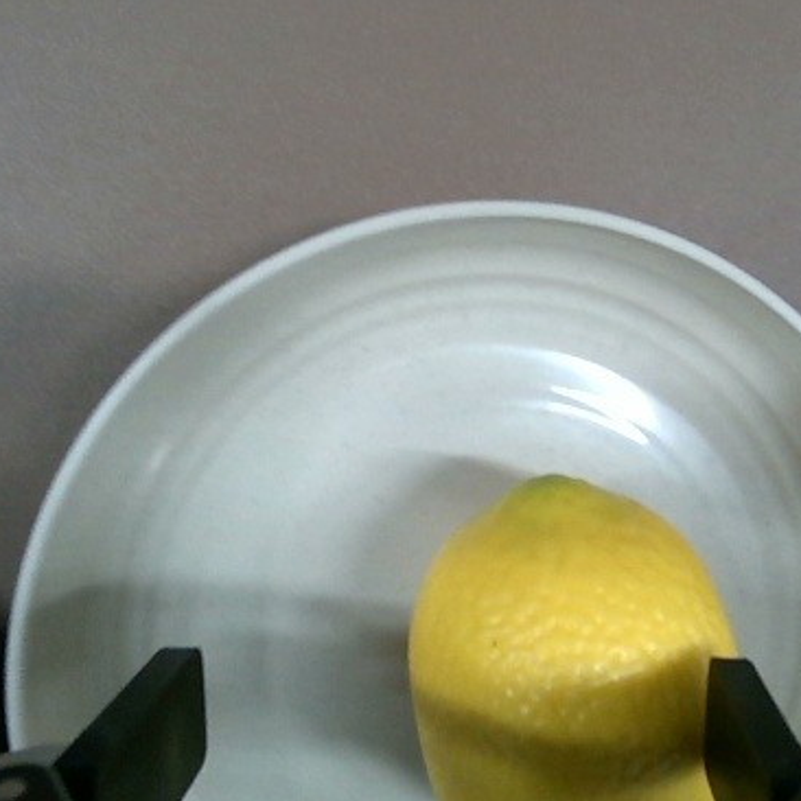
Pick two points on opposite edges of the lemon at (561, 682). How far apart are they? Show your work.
True size ≈ 5.3 cm
Edge pixels: (410, 682), (703, 682)
Size in pixels = 703 - 410 = 293 px
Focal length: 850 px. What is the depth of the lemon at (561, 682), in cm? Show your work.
Distance = focal length · true size / size in pixels = 850 · 5.3 / 293 = 15.4 cm
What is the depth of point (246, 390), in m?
0.171
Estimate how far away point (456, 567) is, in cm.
15.7
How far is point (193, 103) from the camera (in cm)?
17.9
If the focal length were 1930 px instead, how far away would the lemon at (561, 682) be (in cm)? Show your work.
Distance = focal length · true size / size in pixels = 1930 · 5.3 / 293 = 34.9 cm
